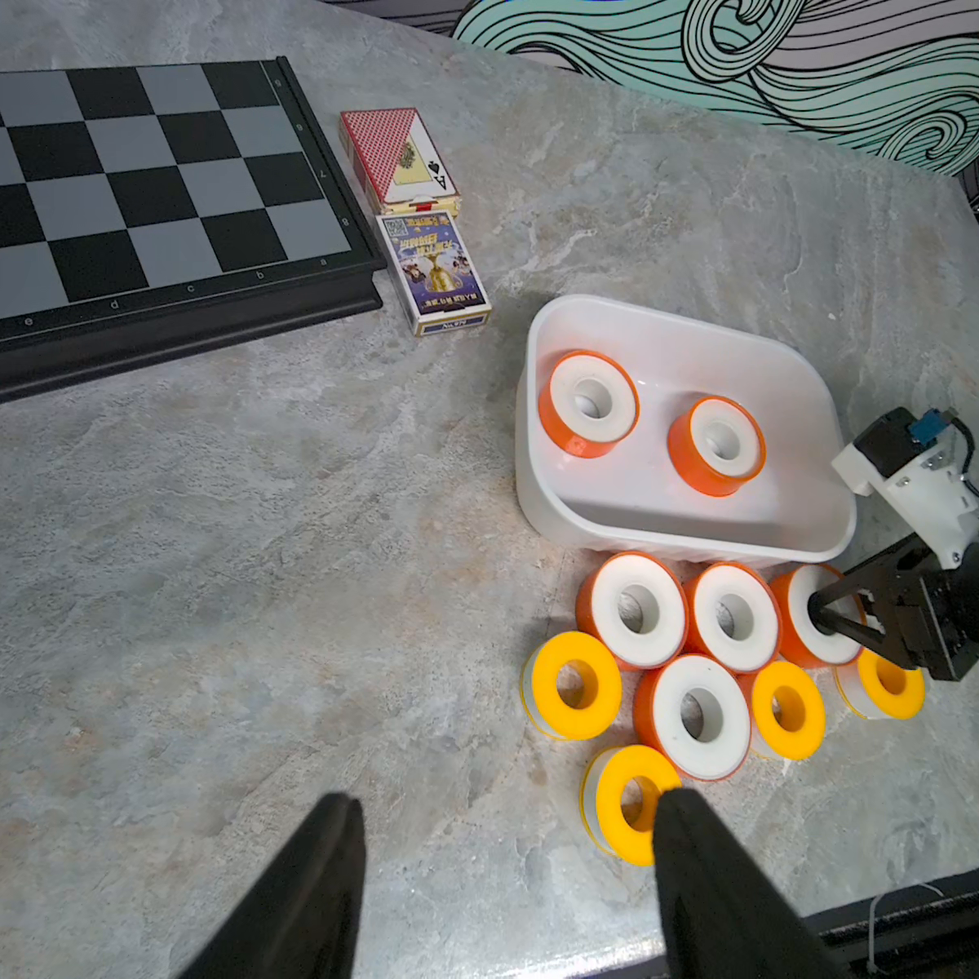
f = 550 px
Query: How should I move, left or right, to get my gripper in line with the orange-sided roll located at (713, 436)?
Options: right | left
Result: right
Query: Depth to the orange-sided roll located at (713, 436), please.
Options: 28 cm | 67 cm | 19 cm | 43 cm
Result: 43 cm
